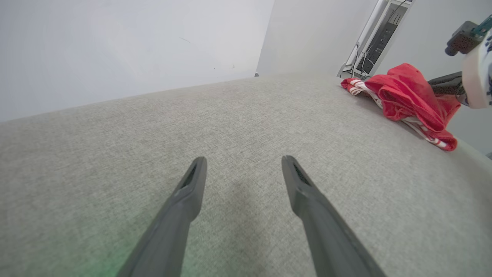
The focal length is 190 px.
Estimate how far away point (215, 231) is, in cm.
9.9
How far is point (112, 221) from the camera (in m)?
0.093
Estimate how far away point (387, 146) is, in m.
0.213
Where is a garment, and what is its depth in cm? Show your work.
Location: (408, 92)
Edge pixels: (394, 120), (424, 77)
Span in the image = √((424 − 394)² + (120 − 77)²) = 52 px
True span ≈ 8.4 cm
Distance = focal length × true span / span in the image = 190 × 8.4 / 52 = 30.7 cm
